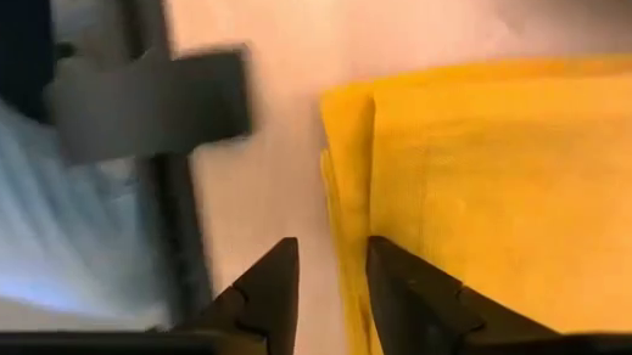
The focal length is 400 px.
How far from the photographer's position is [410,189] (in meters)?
0.107

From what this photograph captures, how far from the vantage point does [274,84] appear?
0.378ft

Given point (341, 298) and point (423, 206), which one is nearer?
point (423, 206)

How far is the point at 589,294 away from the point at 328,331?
3.04 inches

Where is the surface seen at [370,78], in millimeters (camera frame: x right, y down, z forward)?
(15, -28, 113)

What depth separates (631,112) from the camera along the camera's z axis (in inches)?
3.90

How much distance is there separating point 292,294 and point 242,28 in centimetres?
7.6

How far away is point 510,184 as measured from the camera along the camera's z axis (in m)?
0.106

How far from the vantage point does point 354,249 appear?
0.113m

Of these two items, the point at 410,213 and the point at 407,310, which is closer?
the point at 407,310

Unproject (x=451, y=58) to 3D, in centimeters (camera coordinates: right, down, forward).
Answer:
(3.7, -3.2, 10.9)

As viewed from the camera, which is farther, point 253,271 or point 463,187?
point 463,187

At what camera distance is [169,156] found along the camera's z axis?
119 millimetres

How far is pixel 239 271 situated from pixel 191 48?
7.2 centimetres

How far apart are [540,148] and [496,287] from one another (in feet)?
0.131

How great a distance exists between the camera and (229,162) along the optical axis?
0.395ft

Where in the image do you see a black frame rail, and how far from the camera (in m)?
[165,146], 0.113 m

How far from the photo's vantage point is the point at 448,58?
0.358ft
